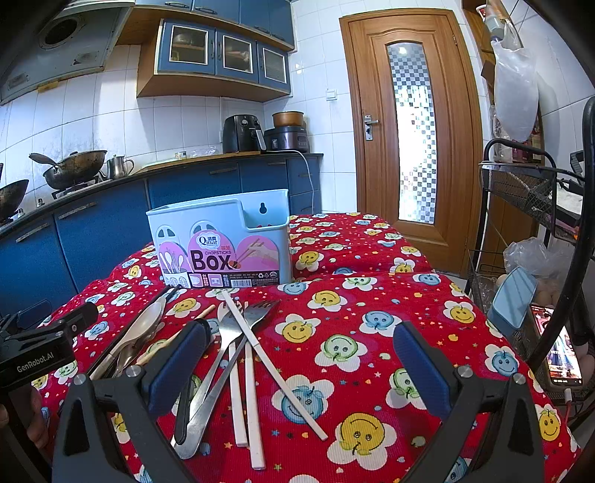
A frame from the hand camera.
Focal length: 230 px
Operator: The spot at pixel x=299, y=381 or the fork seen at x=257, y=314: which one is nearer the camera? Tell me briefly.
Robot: Going with the spot at pixel x=299, y=381.
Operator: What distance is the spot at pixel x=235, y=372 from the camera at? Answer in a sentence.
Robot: It's about 5.8 in away.
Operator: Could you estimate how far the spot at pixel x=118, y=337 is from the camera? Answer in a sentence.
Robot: The spot at pixel x=118, y=337 sits about 6.4 in away.
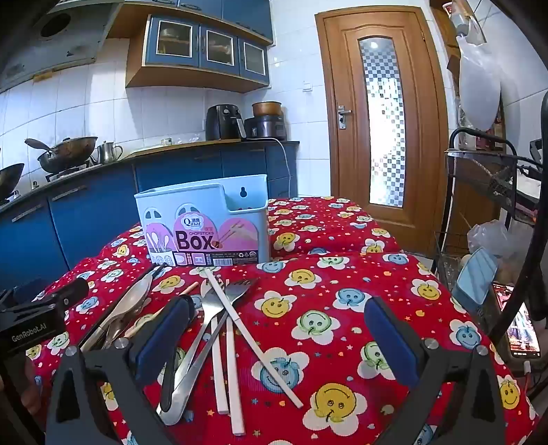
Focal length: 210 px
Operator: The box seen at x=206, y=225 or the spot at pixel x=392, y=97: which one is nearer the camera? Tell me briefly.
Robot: Going with the box seen at x=206, y=225.
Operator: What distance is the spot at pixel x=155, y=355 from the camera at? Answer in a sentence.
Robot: It's about 2.4 in away.
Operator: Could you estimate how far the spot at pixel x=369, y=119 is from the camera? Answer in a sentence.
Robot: The spot at pixel x=369, y=119 sits about 49.1 in away.
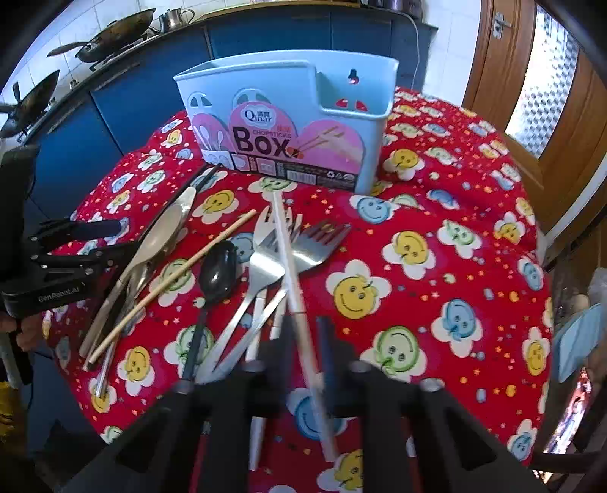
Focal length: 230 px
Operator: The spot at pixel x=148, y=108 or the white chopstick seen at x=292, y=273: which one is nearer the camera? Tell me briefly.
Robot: Going with the white chopstick seen at x=292, y=273.
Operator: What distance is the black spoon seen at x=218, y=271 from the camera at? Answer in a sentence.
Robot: It's about 5.6 in away.
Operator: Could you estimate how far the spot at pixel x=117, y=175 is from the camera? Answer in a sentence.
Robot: The spot at pixel x=117, y=175 sits about 9.7 in away.
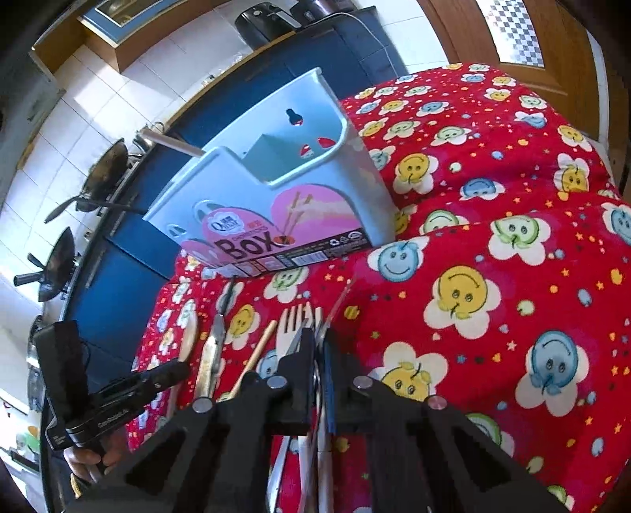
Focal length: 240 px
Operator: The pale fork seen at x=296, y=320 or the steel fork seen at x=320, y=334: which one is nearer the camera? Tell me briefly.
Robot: Going with the steel fork.
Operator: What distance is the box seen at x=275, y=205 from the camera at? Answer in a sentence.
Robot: It's about 5.4 in away.
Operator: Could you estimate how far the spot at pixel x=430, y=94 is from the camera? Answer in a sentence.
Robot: The spot at pixel x=430, y=94 sits about 8.2 in away.
